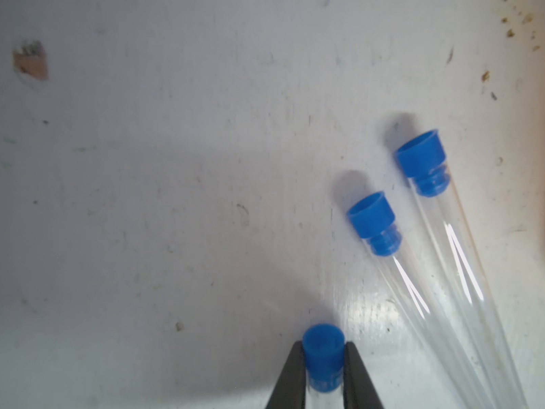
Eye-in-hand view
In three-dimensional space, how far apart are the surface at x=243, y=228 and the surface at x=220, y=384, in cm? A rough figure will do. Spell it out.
Six centimetres.
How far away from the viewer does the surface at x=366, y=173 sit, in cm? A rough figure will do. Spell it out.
Nine centimetres.
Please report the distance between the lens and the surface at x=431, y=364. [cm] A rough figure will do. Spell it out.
Ten centimetres.
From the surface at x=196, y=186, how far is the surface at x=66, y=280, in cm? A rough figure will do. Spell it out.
Six centimetres.
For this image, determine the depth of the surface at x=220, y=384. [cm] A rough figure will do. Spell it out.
Ten centimetres.
